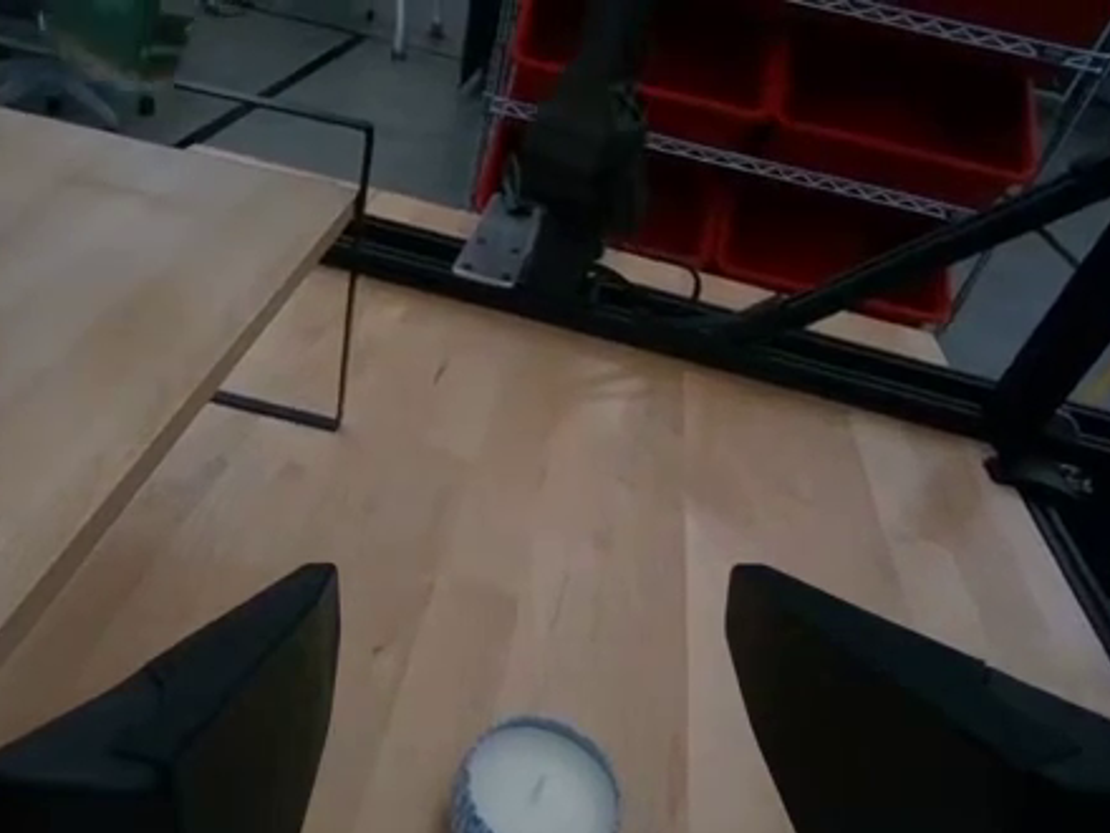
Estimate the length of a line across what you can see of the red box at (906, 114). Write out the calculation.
True span ≈ 56.0 cm
Opposite edges: (776, 85), (1039, 145)
Apparent span = √((1039 - 776)² + (145 - 85)²) = 270 px
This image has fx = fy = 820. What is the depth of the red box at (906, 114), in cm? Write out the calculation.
Distance = focal length × true span / apparent span = 820 × 56.0 / 270 = 170.1 cm
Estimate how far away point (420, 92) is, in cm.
386.0
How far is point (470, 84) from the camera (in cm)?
406.7
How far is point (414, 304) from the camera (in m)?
0.633
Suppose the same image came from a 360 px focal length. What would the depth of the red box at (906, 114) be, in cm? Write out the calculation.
Distance = focal length × true span / apparent span = 360 × 56.0 / 270 = 74.7 cm
